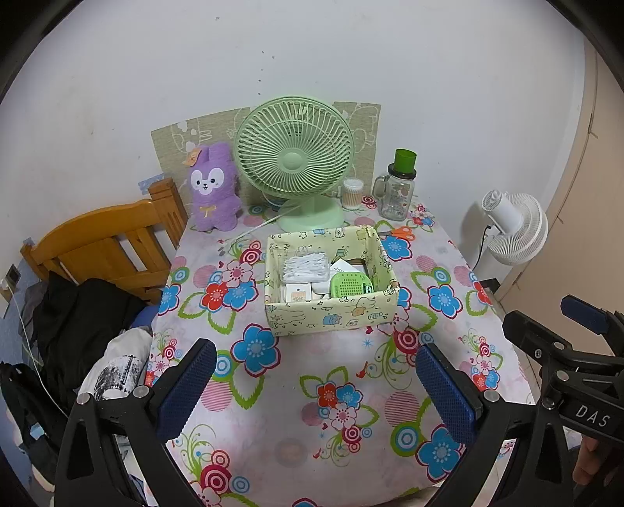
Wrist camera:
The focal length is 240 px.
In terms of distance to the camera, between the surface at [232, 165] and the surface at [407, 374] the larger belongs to the surface at [232, 165].
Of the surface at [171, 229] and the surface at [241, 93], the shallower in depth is the surface at [241, 93].
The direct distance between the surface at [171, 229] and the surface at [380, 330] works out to 24.6 in.
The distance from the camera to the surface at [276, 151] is 14.3 in.
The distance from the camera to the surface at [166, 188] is 20.4 in.
